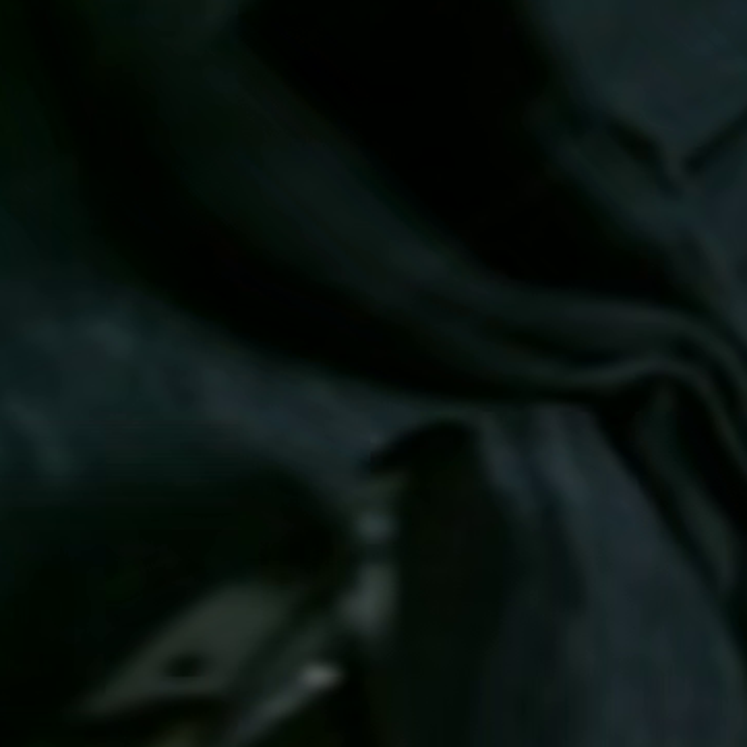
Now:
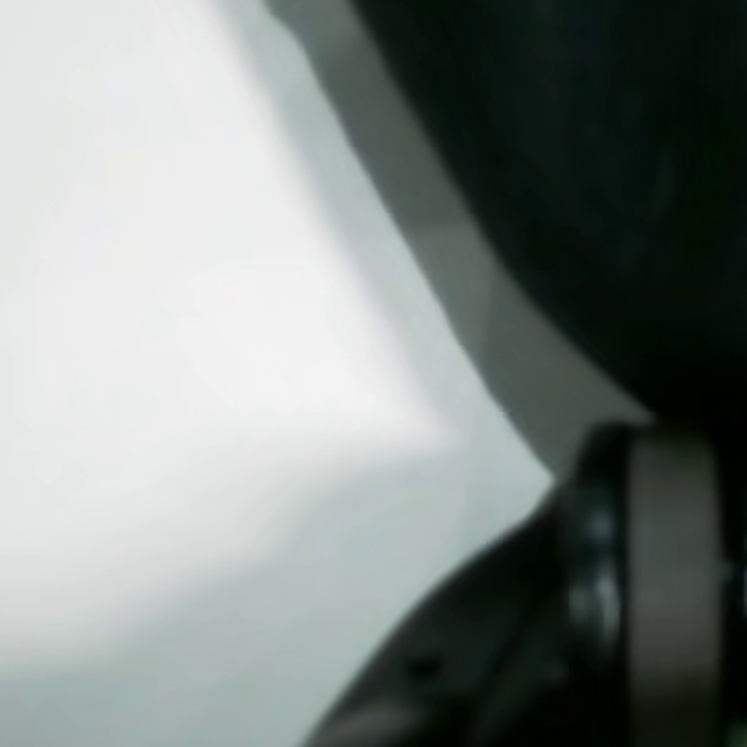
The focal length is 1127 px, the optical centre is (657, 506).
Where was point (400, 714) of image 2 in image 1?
on the gripper
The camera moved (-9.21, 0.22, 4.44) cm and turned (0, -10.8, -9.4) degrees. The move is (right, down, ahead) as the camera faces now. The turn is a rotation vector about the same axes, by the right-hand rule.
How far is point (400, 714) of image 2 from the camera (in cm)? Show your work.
Match in image 1: it moves with the camera, so can't triangulate
Depth by eye ≈ 8.1 cm
